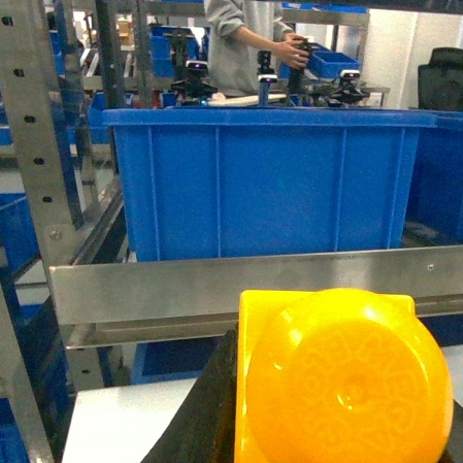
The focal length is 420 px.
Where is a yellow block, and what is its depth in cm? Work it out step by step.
Position in the image: (339, 393)
Opposite edges: (238, 390), (452, 390)
Apparent size = 452 − 238 = 214 px
Physical size ≈ 3.4 cm
Distance = focal length × physical size / apparent size = 420 × 3.4 / 214 = 6.7 cm
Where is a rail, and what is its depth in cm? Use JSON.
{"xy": [267, 280], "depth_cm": 47.1}
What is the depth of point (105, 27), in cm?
94.1
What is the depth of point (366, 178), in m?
0.457
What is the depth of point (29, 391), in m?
0.608
